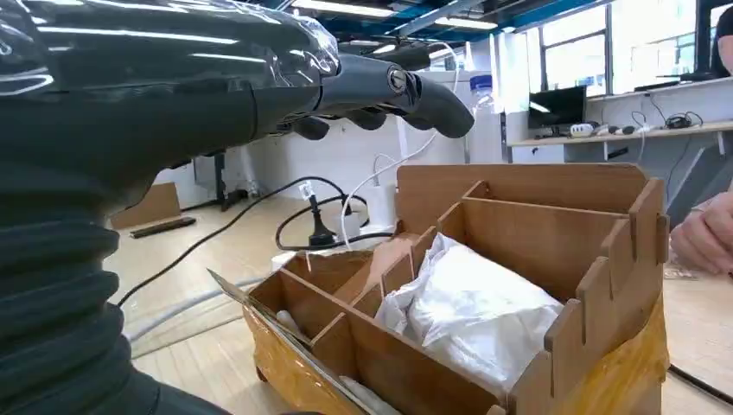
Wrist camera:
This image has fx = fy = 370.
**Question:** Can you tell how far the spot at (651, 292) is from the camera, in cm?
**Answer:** Depth: 17.1 centimeters.

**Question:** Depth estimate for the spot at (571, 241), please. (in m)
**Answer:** It's about 0.180 meters away.

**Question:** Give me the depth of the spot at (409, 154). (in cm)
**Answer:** That's 52.3 centimeters.

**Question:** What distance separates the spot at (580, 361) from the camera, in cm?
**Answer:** The depth is 13.7 centimeters.

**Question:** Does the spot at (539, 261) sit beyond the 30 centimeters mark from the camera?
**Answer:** No

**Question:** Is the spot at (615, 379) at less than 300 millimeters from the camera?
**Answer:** Yes

